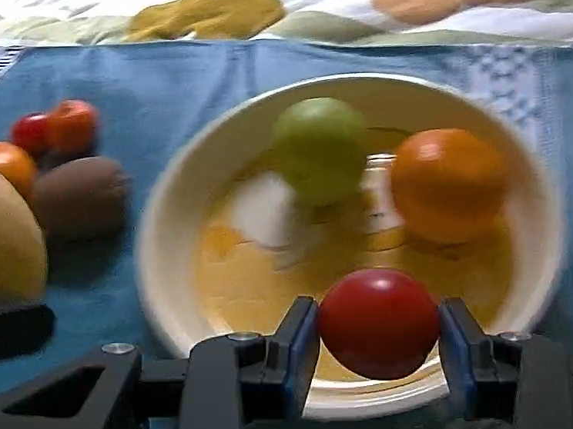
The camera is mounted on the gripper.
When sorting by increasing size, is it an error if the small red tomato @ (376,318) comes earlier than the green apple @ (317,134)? No
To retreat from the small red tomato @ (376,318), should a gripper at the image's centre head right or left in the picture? Left
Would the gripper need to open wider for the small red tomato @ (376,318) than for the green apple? No
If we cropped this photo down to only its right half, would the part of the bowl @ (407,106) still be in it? Yes
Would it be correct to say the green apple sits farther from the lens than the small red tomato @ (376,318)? Yes
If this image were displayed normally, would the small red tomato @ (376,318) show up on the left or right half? Right
